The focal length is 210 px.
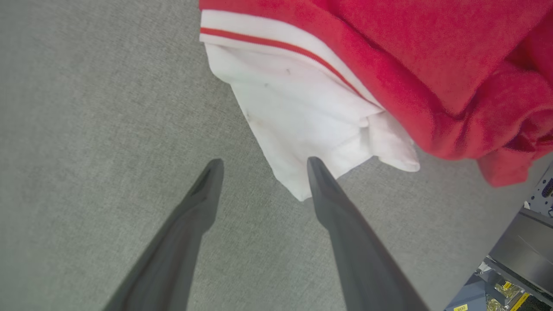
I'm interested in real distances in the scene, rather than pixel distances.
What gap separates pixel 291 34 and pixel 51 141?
0.613ft

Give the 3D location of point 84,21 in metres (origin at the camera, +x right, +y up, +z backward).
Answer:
(-0.133, 0.088, -0.138)

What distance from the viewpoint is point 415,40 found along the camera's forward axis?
0.095 m

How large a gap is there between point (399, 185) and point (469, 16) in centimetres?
10.8

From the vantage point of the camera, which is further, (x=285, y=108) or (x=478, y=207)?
(x=478, y=207)

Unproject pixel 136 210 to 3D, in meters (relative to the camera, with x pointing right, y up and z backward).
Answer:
(-0.101, -0.045, -0.150)

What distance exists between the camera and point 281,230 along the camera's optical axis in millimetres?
153

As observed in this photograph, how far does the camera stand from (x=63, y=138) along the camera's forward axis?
5.78 inches

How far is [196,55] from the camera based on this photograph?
137 millimetres

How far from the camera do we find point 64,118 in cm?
14.5

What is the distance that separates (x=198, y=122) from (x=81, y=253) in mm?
142

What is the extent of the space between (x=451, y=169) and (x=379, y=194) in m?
0.060

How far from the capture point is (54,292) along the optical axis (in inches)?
6.39

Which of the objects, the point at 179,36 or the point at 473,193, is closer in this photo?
the point at 179,36

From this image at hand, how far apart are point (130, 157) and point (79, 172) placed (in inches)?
1.71

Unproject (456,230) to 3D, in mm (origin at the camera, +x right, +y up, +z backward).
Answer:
(150, -68, -168)

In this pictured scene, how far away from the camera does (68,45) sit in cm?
14.0

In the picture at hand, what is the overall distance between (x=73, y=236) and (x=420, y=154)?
0.885 ft

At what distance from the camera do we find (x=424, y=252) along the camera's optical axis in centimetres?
16.8

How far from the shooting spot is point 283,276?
0.159 meters
